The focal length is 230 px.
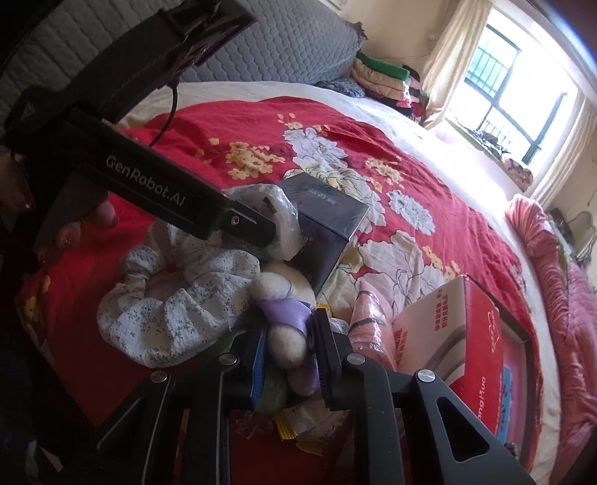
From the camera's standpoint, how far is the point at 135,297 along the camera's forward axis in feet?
0.360

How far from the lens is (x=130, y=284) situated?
11.2 centimetres

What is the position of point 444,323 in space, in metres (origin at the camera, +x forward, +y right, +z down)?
(0.119, 0.095, 0.043)

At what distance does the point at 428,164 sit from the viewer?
0.626 m

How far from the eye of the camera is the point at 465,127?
1.961 metres

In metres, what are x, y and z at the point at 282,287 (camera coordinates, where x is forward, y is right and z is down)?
(0.130, -0.007, 0.018)

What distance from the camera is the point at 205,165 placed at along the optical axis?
0.880 feet

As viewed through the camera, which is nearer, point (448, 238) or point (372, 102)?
point (448, 238)

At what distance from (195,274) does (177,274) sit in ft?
0.057

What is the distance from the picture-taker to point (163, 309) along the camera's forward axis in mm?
106

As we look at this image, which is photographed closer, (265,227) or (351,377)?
(351,377)

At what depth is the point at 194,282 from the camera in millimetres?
121

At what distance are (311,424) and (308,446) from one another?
3.4cm

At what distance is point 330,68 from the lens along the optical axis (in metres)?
1.068

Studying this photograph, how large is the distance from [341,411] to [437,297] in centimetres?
10.3

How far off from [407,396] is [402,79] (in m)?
1.991

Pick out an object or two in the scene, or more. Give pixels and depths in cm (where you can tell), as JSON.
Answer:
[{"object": "floral frilled fabric ring", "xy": [179, 310]}, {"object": "pink wrapped roll", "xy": [369, 321], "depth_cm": 13.3}, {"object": "purple ribbon", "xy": [285, 311], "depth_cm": 11.1}, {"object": "red-and-white carton", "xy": [466, 336], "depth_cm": 9.9}]

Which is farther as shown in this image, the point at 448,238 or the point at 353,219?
the point at 448,238
